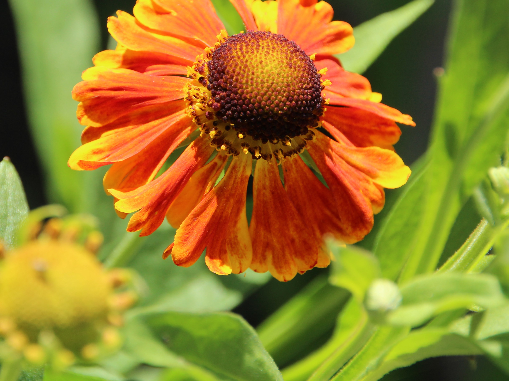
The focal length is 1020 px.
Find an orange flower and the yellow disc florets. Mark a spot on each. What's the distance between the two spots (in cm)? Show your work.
Orange flower: at (239, 128), depth ≈ 17.3 cm
Yellow disc florets: at (53, 294), depth ≈ 12.9 cm
Gap in the image plane ≈ 3.2 cm
Depth gap = 17.3 - 12.9 = 4.4 cm
Straight-line distance = sqrt(gap in the image plane^2 + depth gap^2) = sqrt(3.2^2 + 4.4^2) = 5.4 cm
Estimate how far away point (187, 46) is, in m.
0.181
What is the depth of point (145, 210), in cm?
16.7
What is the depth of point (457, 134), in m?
0.143
